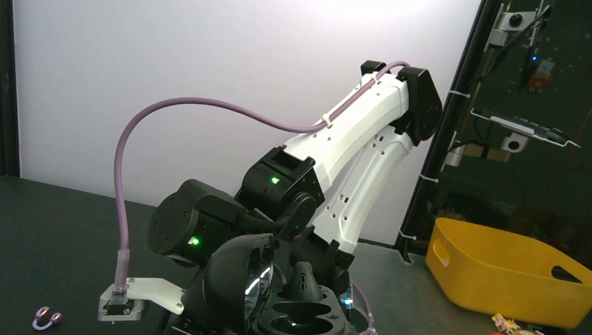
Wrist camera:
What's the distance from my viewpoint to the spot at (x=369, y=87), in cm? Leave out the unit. 38.8
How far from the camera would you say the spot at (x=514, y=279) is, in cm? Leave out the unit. 56.2
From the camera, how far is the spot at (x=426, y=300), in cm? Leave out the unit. 61.0
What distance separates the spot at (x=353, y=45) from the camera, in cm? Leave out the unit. 66.3
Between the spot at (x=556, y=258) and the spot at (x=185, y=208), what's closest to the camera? spot at (x=185, y=208)
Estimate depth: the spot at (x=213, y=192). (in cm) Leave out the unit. 26.8
